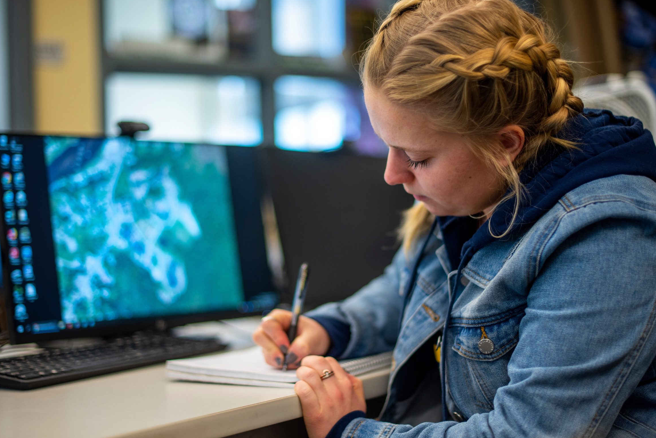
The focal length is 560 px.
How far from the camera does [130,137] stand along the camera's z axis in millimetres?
1111

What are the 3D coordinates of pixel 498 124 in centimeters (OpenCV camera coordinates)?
(21, -12, 71)

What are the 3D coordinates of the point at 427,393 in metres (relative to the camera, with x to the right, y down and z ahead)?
(0.16, 0.29, 0.92)

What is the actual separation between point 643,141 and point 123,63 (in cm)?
228

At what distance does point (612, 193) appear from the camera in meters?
0.65

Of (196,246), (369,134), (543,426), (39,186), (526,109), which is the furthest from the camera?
(369,134)

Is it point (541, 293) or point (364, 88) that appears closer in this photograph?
point (541, 293)

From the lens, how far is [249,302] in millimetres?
1191

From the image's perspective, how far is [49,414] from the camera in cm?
64

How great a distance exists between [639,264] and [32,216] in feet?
2.98

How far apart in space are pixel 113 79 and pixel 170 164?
65.7 inches

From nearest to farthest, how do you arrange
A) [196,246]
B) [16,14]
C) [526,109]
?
[526,109], [196,246], [16,14]

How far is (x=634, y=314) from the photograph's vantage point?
0.60m

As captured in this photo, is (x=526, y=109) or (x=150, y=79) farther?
(x=150, y=79)

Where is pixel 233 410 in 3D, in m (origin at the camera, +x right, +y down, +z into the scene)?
(-0.11, 0.22, 0.65)

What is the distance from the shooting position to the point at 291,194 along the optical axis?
1.23 metres

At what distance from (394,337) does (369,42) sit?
509mm

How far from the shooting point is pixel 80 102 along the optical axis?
7.63 ft

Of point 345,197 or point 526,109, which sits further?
point 345,197

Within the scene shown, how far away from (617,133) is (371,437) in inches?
19.3

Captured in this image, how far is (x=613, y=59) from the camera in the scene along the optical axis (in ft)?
9.38

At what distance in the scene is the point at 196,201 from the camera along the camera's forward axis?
1155 mm

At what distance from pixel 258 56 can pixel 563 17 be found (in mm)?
1631
